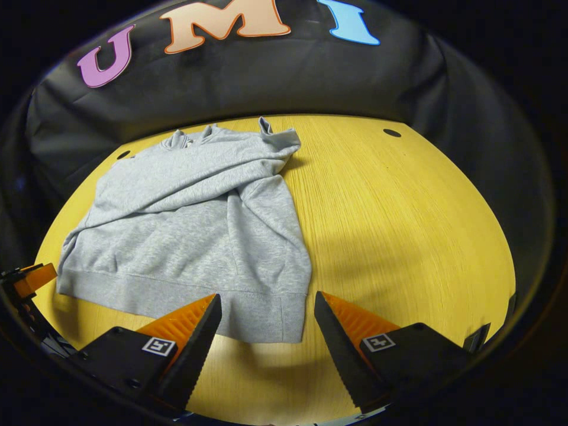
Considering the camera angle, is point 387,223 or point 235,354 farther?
point 387,223

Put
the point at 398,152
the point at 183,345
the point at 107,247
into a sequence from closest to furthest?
the point at 183,345 < the point at 107,247 < the point at 398,152

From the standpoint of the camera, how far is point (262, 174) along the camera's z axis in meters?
0.24

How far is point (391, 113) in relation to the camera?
0.49 metres

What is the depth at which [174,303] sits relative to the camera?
0.15m

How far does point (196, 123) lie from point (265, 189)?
477 millimetres

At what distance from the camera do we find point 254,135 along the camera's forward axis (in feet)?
1.22

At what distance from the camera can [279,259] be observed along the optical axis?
18.9 cm

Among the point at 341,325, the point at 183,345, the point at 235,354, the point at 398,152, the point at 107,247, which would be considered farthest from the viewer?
the point at 398,152

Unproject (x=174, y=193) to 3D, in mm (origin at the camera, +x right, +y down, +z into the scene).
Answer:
(-157, -33, 239)

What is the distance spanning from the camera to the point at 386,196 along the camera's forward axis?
0.26 m

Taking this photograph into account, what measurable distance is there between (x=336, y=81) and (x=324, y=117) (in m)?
0.14

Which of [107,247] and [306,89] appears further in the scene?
[306,89]

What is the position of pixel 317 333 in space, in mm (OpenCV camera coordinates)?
(33, 123, 139)

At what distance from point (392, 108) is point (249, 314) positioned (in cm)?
72.5

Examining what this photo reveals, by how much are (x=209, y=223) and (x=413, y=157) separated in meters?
0.44

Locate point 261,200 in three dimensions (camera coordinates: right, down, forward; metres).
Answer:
(-0.028, -0.018, 0.237)

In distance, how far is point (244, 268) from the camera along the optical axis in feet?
0.57

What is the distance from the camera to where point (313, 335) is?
0.14 meters

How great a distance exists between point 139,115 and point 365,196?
0.72 m

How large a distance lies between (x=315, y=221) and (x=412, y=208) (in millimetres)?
158

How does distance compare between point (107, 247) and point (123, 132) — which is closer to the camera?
point (107, 247)

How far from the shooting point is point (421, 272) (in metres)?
0.17
